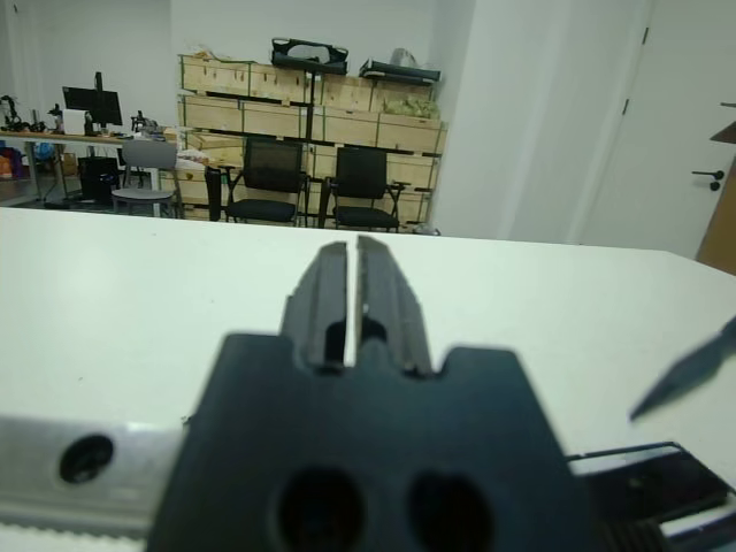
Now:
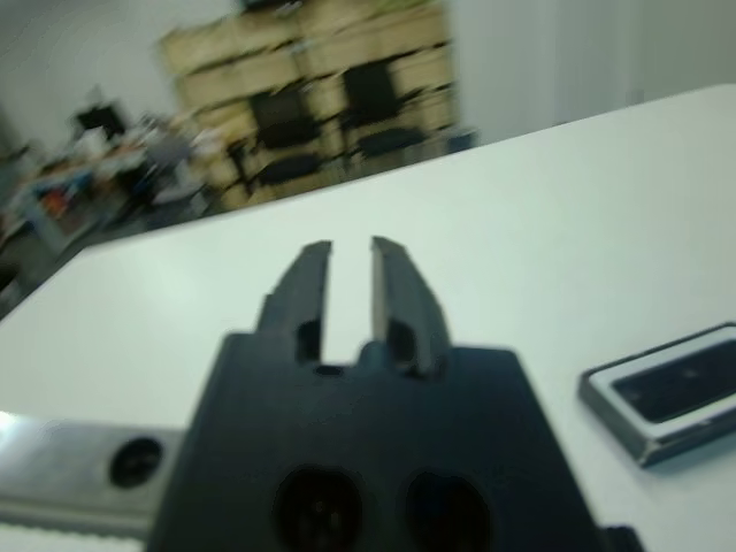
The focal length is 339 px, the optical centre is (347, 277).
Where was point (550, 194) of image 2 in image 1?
[503, 292]
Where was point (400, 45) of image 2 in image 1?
[396, 143]
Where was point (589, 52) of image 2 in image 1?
[545, 202]
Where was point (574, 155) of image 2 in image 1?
[526, 268]
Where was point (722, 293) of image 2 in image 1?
[657, 417]
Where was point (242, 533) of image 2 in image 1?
on the gripper
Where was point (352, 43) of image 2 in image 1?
[355, 126]
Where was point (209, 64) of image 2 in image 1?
[221, 95]
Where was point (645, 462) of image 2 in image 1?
out of view
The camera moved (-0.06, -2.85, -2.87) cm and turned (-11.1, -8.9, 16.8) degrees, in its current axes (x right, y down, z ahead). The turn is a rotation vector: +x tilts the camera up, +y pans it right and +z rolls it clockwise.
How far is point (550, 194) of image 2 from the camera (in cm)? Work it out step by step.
Same point in image 1: (503, 292)
Lens distortion: small
Without the rotation = (503, 292) rotated by (11.1, 8.9, -16.8) degrees = (564, 165)
Parallax in y = 165 - 194 = -29 px
Pixels from centre = 165 - 277 = -112 px
Depth = (focal length * move down - pixels from centre * move ahead) / parallax = (339 * (-2.85) - (-112) * (-2.87)) / (-29) = (-966.15 - 321.44) / (-29) = -1287.59 / (-29) = 44.4 cm
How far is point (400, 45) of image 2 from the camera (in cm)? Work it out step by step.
Same point in image 1: (396, 143)
Lens distortion: small
Without the rotation = (396, 143) rotated by (11.1, 8.9, -16.8) degrees = (402, 37)
Parallax in y = 37 - 45 = -8 px, too small to triangulate
Estimated depth: about 225.1 cm
